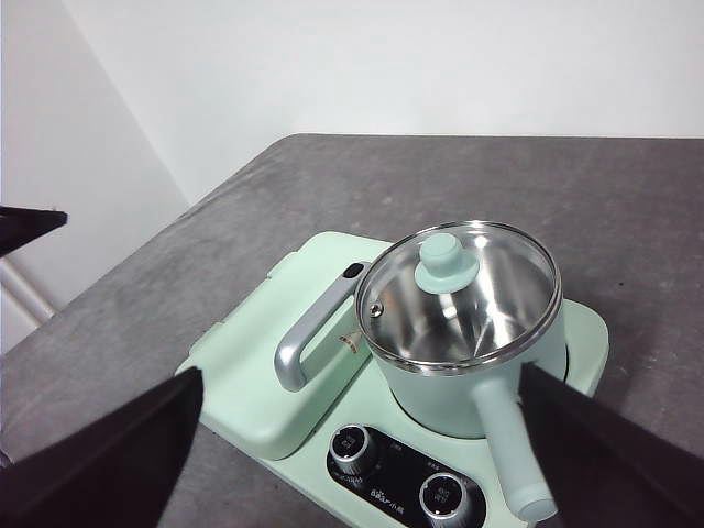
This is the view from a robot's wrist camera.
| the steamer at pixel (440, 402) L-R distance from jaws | right by 57mm |
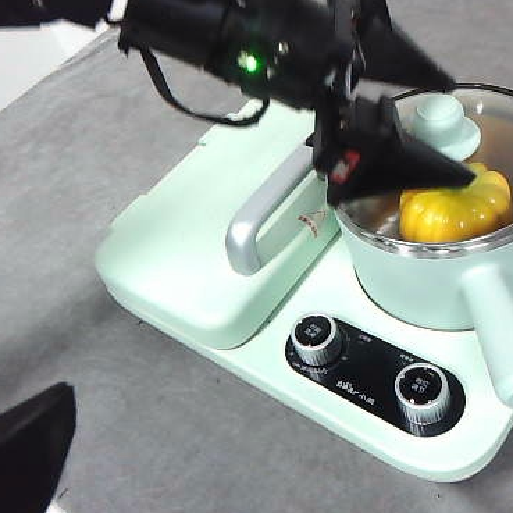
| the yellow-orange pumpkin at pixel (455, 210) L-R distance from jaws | right by 103mm |
